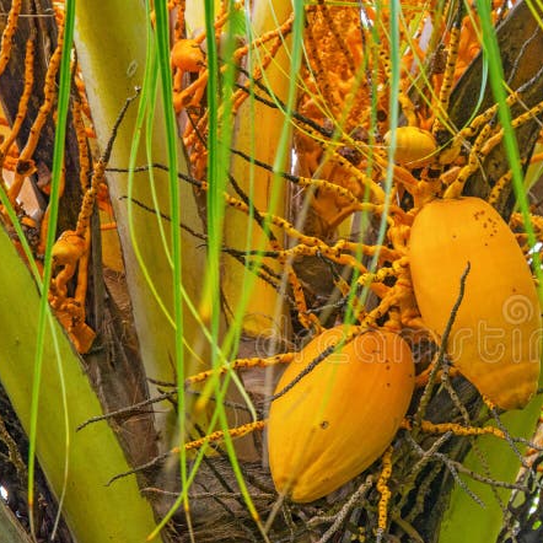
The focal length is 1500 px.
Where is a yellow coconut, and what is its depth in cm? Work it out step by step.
Location: (485, 299)
Endpoints: (441, 200), (520, 407)
Span in the image = sqrt((520 - 441)^2 + (407 - 200)^2) = 222 px
Physical span: about 20.9 cm
Depth = focal length * physical span / span in the image = 1500 * 20.9 / 222 = 141.2 cm
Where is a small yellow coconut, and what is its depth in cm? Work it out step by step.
Location: (337, 410)
Endpoints: (283, 492), (391, 332)
Span in the image = sqrt((391 - 283)^2 + (492 - 332)^2) = 193 px
Physical span: about 18.6 cm
Depth = focal length * physical span / span in the image = 1500 * 18.6 / 193 = 144.6 cm
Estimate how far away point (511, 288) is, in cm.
140.3
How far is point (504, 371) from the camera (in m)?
1.423
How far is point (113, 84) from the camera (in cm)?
157.0
